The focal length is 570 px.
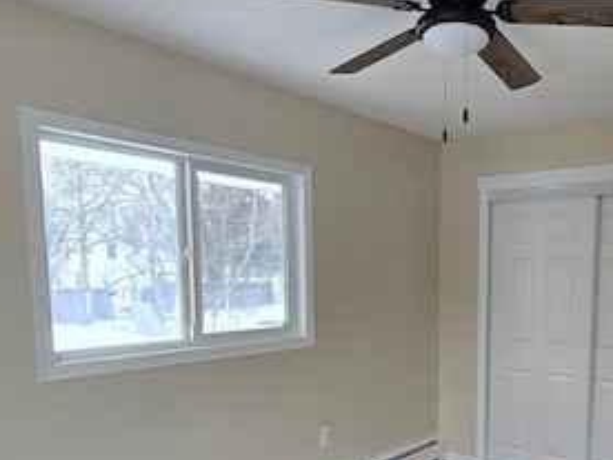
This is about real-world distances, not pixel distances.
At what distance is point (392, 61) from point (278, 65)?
21.9 inches

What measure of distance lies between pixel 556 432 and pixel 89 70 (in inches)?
129

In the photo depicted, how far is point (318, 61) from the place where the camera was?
2.92 meters

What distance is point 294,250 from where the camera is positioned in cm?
338

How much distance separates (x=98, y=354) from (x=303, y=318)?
3.70ft

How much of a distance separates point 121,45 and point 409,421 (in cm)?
278

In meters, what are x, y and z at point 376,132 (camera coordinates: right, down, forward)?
(0.49, -0.59, 3.84)

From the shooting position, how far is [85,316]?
2.59 m

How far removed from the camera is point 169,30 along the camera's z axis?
2.71 metres

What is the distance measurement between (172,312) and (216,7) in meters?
1.31

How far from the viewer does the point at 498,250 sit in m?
3.93

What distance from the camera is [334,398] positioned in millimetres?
3420

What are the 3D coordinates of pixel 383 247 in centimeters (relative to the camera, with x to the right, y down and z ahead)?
(53, 14, 380)

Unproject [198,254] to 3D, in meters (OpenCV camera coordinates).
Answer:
(-0.48, 0.15, 2.96)

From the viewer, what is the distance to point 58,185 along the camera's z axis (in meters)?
2.61

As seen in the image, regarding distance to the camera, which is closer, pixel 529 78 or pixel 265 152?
pixel 529 78

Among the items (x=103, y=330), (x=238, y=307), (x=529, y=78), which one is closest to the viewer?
(x=529, y=78)

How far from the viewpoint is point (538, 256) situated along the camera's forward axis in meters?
3.71

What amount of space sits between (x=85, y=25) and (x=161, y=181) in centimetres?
64

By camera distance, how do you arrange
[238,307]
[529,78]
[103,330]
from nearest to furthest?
[529,78] < [103,330] < [238,307]

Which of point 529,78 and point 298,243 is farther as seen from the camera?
point 298,243

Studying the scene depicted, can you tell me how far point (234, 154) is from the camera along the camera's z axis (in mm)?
3086

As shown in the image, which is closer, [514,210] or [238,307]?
[238,307]
